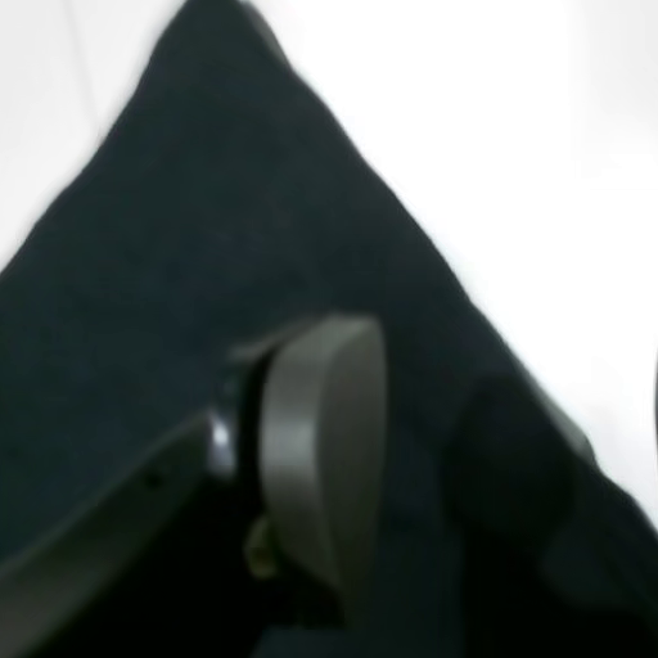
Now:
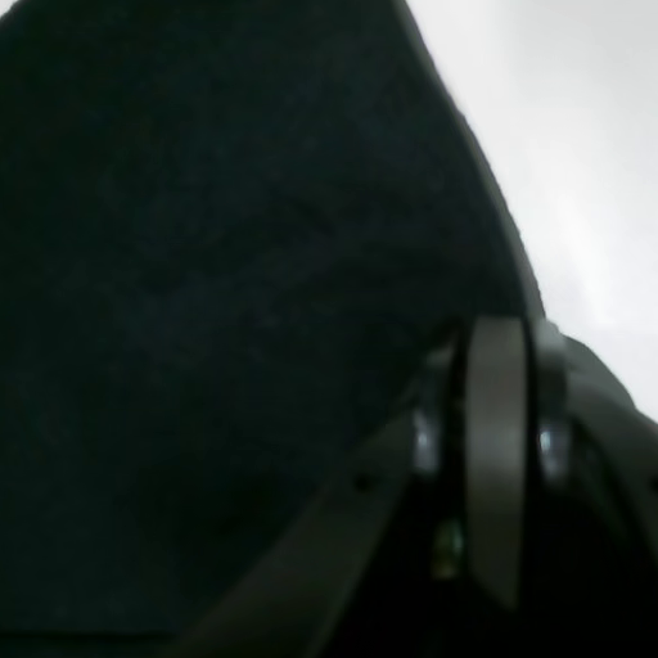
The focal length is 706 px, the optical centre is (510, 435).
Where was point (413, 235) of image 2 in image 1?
[387, 302]
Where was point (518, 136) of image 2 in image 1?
[451, 224]
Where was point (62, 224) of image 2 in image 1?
[149, 325]
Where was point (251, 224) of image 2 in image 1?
[277, 308]
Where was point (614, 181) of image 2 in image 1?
[518, 246]
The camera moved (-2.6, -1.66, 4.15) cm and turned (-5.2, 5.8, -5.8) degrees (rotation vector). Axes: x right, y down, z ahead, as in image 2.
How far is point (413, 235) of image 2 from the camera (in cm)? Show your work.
Same point in image 1: (387, 302)
Lens distortion: small
Corrected for the turn = (387, 302) rotated by (5.2, -5.8, 5.8) degrees = (326, 214)
Disparity in x = 326 - 413 = -87 px
Pixels from centre = 326 - 510 = -184 px
Depth = (focal length * move right - pixels from centre * move ahead) / disparity = (706 * (-2.6) - (-184) * 4.15) / (-87) = (-1835.6 - (-763.6)) / (-87) = -1072 / (-87) = 12.3 cm
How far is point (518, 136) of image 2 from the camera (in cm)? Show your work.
Same point in image 1: (451, 224)
Lens distortion: small
Corrected for the turn = (451, 224) rotated by (5.2, -5.8, 5.8) degrees = (401, 140)
Disparity in x = 401 - 518 = -117 px
Pixels from centre = 401 - 510 = -109 px
Depth = (focal length * move right - pixels from centre * move ahead) / disparity = (706 * (-2.6) - (-109) * 4.15) / (-117) = (-1835.6 - (-452.35)) / (-117) = -1383.25 / (-117) = 11.8 cm
